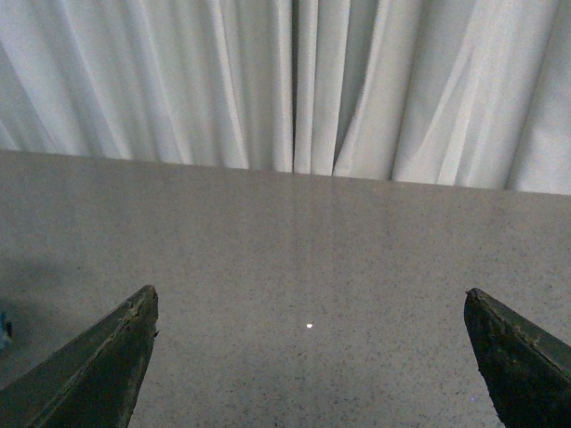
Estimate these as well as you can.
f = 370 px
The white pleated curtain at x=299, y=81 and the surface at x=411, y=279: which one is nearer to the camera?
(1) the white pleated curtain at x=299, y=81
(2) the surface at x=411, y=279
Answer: 2
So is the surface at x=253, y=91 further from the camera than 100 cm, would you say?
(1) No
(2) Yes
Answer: 1
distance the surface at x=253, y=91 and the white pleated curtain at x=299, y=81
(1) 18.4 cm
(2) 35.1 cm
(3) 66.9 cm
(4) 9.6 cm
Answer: 4
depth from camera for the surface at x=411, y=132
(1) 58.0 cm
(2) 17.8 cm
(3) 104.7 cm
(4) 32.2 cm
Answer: 1
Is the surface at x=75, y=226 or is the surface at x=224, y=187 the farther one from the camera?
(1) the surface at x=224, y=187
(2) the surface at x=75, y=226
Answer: 1
